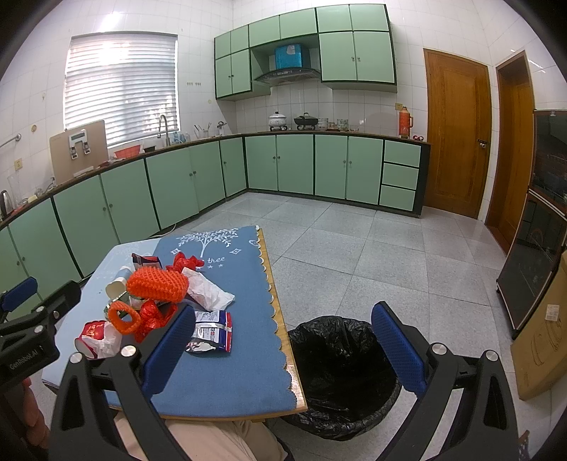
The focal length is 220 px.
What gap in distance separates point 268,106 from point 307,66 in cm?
84.3

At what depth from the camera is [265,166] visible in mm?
2555

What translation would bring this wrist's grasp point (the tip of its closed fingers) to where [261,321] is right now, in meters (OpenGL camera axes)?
(-0.041, -0.106, -0.239)

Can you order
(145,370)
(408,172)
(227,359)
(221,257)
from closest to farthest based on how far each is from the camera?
(145,370) < (227,359) < (221,257) < (408,172)

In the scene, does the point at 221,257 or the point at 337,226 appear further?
the point at 337,226

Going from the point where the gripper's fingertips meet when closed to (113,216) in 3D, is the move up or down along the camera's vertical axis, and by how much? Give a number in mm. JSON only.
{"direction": "up", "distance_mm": 238}

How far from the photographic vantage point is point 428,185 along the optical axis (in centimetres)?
215.9

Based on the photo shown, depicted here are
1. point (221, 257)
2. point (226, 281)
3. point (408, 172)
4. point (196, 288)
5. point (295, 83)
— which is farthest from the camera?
point (295, 83)

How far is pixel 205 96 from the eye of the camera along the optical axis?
7.662 ft

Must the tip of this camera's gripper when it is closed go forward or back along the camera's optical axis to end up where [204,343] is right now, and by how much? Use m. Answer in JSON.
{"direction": "forward", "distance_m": 0.168}

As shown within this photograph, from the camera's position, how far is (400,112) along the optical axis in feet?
5.574

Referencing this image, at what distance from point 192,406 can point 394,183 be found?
2253mm

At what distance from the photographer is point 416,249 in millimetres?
1452

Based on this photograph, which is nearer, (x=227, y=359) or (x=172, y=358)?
(x=172, y=358)

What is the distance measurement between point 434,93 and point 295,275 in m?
2.541

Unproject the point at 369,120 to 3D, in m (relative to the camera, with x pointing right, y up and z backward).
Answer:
(1.032, 1.463, -2.168)

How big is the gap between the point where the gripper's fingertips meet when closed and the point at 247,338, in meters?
0.248

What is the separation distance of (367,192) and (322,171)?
1.736ft

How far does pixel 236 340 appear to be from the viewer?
329 millimetres

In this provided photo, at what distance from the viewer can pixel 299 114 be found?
2531 millimetres

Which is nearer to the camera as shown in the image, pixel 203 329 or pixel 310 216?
pixel 203 329

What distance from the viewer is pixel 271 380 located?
265 mm

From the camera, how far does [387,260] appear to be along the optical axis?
4.450 ft

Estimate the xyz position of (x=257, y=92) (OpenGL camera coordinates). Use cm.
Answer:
(-35.2, 198.7, -238.8)

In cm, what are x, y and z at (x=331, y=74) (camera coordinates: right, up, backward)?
(50.1, 174.7, -172.9)

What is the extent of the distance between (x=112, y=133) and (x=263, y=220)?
1.848 metres

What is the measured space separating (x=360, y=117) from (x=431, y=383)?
9.185 feet
